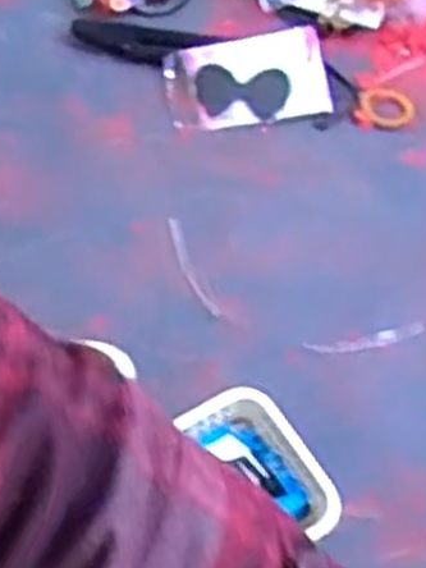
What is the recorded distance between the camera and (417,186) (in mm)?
943

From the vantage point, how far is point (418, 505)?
79.9 centimetres

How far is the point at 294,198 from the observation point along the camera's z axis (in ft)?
2.992

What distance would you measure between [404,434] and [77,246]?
1.090 feet

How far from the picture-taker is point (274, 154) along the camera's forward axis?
94.2 centimetres

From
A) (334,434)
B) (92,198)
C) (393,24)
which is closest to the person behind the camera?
(334,434)

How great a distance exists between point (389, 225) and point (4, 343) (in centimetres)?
69.6

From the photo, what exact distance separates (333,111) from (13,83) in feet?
1.005

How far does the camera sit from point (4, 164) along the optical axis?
932mm

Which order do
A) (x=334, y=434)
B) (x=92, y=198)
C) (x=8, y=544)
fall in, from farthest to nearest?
1. (x=92, y=198)
2. (x=334, y=434)
3. (x=8, y=544)

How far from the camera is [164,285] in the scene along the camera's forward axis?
2.934ft

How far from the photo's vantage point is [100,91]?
0.964m

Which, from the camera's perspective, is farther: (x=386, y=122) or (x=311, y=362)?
(x=386, y=122)

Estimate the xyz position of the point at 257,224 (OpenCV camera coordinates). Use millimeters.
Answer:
(39, -52, 903)

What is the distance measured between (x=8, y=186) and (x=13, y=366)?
0.701 metres

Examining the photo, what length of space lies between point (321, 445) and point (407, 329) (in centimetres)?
12.6

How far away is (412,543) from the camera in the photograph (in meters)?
0.785

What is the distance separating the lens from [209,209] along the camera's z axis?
91.5 centimetres

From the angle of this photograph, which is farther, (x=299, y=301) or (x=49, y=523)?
(x=299, y=301)

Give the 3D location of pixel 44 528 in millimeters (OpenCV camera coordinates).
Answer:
(-43, 62, 249)

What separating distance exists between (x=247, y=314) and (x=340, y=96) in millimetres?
252

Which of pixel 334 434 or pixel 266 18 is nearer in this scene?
pixel 334 434

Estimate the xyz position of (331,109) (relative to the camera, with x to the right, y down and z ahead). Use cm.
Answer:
(11.2, -16.5, 97.5)
